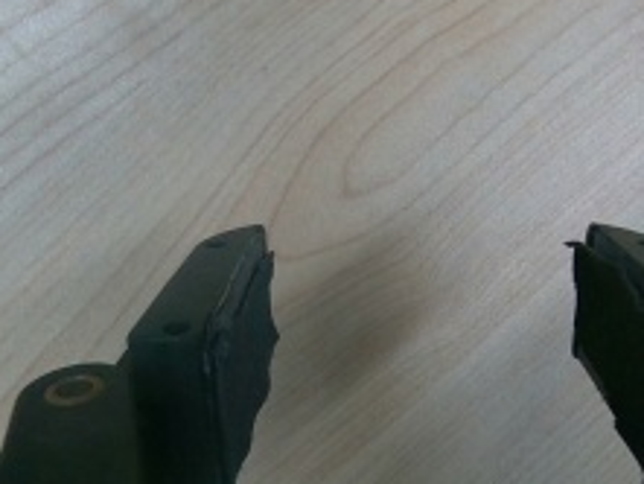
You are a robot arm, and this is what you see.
Seen from the camera, the spot at x=301, y=470 lies at a depth of 6 inches.
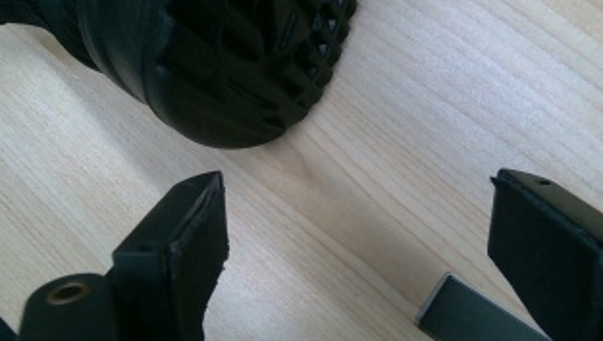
Seen from the camera, the spot at x=76, y=157 lies at a depth of 7 inches.
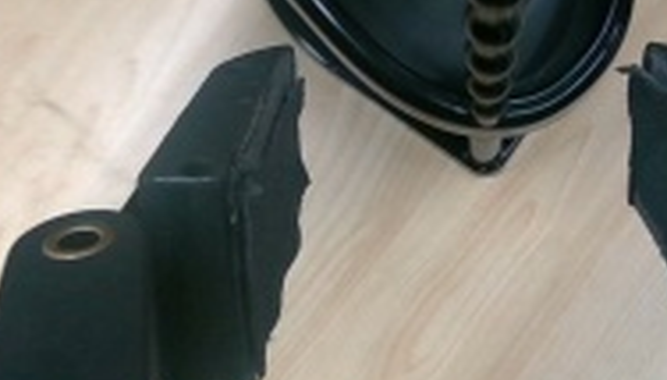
Seen from the camera, the spot at x=629, y=296 lies at a depth of 15 inches.
